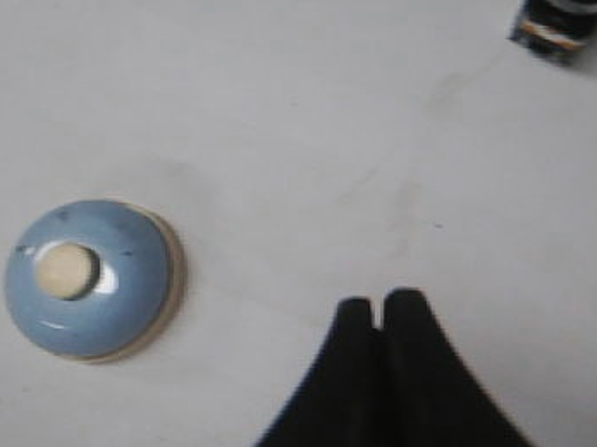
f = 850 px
Input: Could you check if point [312, 334] is closer to the camera than 6 inches?
Output: nope
Input: Could you check if point [523, 117] is closer to the camera than 9 inches?
Output: nope
Input: Could you check if point [301, 207] is closer to the camera than 6 inches?
Output: nope
